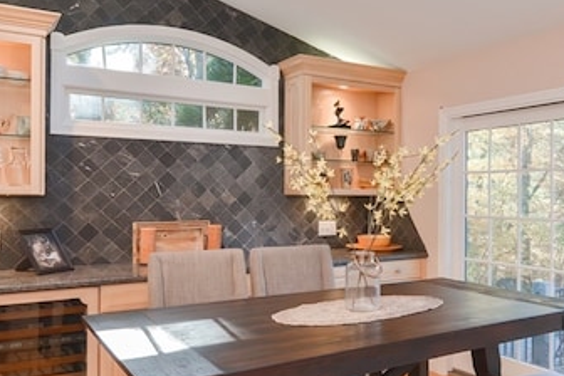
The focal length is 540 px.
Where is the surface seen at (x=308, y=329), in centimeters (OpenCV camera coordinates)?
(10, 50, 189)

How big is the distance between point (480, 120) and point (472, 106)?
0.38 feet

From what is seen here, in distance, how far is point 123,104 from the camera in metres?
3.71

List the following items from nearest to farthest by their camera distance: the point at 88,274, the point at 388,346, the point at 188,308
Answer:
the point at 388,346 → the point at 188,308 → the point at 88,274

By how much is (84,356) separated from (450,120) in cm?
274

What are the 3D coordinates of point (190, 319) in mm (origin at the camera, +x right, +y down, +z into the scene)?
(-331, 491, 2059)

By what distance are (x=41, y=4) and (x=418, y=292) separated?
280 centimetres

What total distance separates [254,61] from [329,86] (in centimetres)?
59

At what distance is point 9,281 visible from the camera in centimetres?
289

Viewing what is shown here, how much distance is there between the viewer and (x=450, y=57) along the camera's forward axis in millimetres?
3760

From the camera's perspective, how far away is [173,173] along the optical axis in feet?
12.4

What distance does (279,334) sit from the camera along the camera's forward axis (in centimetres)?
183

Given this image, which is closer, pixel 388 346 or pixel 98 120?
pixel 388 346

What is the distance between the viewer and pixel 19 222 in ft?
11.0

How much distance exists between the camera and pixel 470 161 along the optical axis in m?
3.72

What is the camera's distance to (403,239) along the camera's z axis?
4.27m

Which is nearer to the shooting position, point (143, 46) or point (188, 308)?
point (188, 308)

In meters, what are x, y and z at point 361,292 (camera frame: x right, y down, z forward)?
(0.34, 0.44, 2.23)

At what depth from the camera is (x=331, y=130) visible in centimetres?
416

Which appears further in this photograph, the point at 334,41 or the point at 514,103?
the point at 334,41

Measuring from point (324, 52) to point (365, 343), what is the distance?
3.05 m

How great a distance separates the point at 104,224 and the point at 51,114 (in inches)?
28.6

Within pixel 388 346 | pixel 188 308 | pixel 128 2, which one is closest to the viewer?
pixel 388 346
